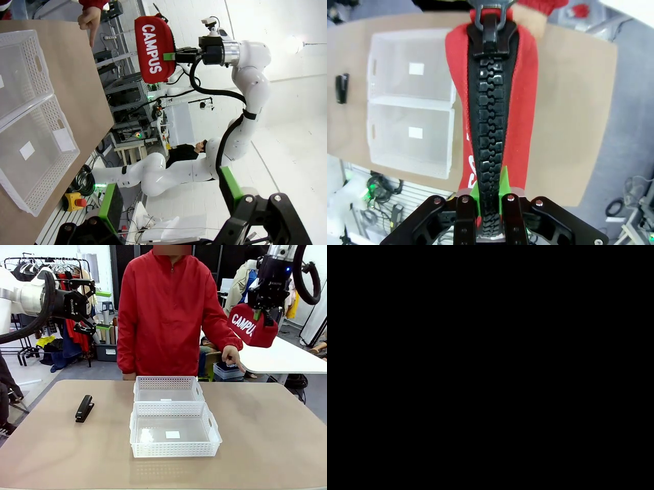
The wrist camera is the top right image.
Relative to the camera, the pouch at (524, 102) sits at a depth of 5 inches.
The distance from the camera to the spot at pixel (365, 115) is 23 inches.
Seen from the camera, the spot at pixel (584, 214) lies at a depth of 64 inches.
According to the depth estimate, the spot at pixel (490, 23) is 4 inches from the camera.
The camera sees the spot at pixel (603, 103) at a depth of 21 inches.
